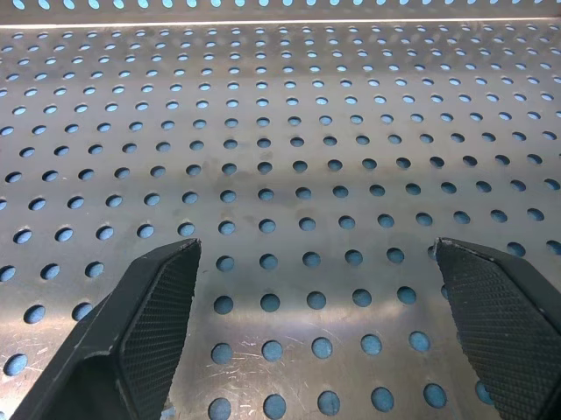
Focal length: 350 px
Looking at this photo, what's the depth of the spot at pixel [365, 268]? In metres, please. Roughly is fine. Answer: The spot at pixel [365, 268] sits about 0.12 m away.
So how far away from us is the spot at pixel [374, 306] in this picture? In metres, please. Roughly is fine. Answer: That's 0.11 m.
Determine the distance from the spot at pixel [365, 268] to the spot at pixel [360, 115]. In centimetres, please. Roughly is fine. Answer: About 9 cm, straight-line.
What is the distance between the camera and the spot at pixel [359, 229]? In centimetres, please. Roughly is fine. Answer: Roughly 13 cm.
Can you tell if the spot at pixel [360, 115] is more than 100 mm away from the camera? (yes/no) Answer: Yes.
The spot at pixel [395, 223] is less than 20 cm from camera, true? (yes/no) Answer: Yes.
